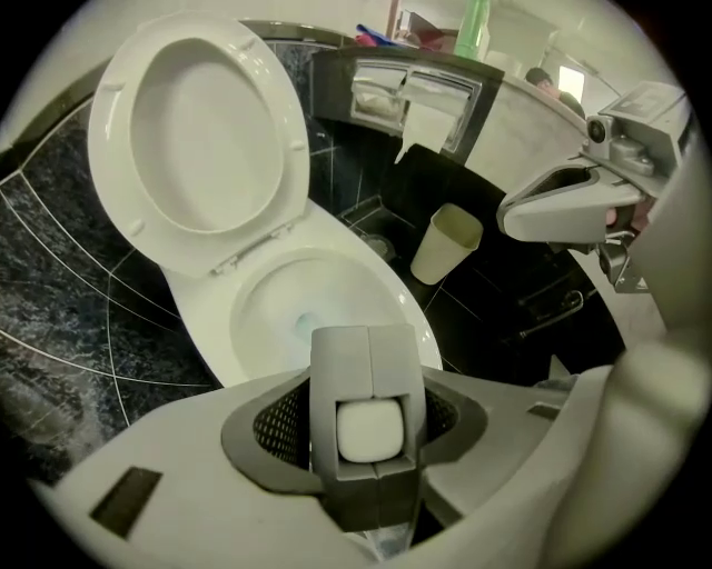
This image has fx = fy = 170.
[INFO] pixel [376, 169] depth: 90.0cm
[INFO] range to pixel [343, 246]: 36.9cm
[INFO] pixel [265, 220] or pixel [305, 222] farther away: pixel [305, 222]
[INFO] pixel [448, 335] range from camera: 69.1cm
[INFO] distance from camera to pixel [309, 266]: 40.4cm
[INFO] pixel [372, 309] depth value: 37.6cm
